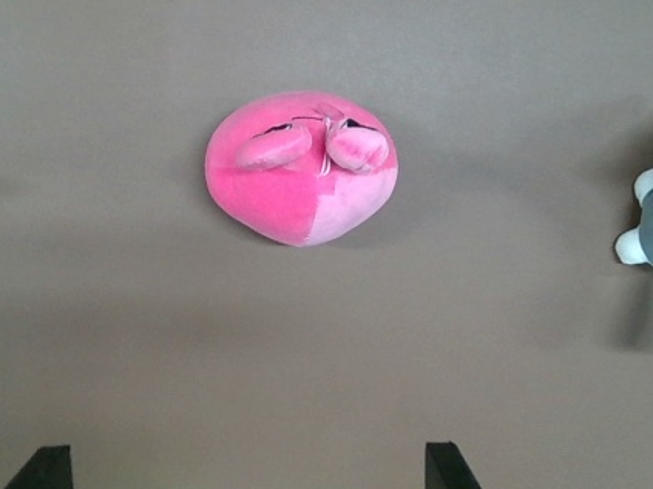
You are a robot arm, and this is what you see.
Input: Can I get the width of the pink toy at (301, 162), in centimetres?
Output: 17.3 centimetres.
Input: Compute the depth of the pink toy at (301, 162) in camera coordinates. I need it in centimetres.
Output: 51.7 centimetres.
